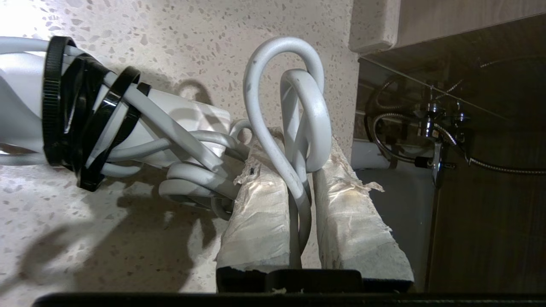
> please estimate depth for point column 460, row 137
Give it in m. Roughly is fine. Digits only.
0.50
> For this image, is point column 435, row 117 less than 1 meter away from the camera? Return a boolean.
true
